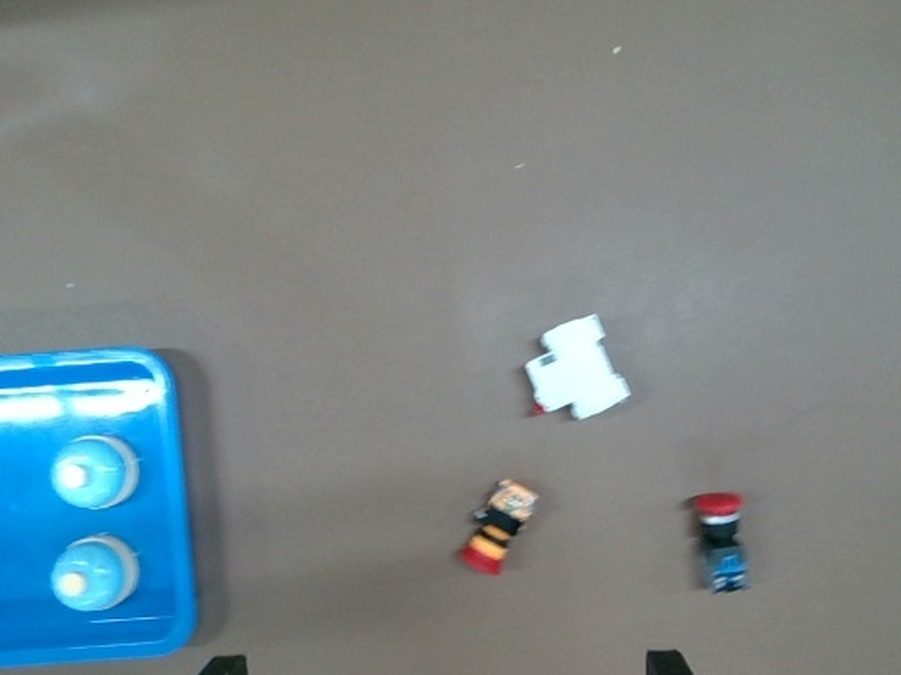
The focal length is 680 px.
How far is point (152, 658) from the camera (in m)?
0.60
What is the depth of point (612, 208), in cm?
57.3
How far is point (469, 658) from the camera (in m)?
0.60
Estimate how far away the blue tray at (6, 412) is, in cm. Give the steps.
True span ≈ 26.0 cm
Edge pixels: (43, 355), (65, 659)
Span in pixels = √((65 − 43)² + (659 − 355)²) = 305 px
Distance = focal length × true span ÷ span in pixels = 680 × 26.0 ÷ 305 = 58.0 cm
